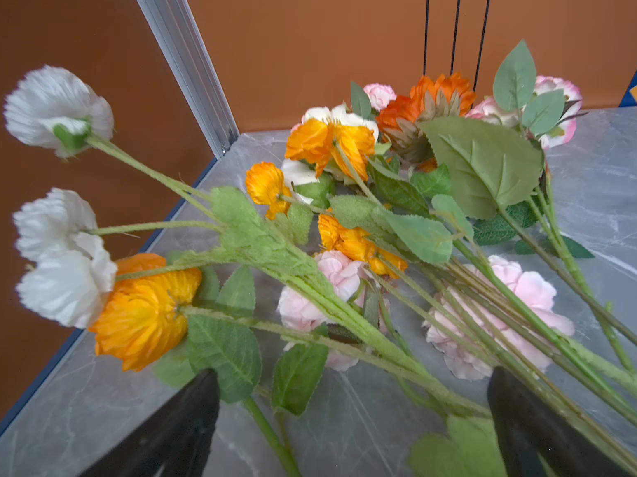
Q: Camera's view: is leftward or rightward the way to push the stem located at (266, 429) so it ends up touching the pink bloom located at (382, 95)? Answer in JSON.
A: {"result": "rightward"}
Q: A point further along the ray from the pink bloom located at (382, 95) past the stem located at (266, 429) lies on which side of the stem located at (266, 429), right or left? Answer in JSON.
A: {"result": "left"}
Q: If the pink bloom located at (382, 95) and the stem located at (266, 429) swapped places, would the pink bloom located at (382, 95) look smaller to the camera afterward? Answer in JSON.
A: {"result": "no"}
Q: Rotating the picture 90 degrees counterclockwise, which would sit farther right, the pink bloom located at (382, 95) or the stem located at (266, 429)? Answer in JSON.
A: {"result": "the stem"}
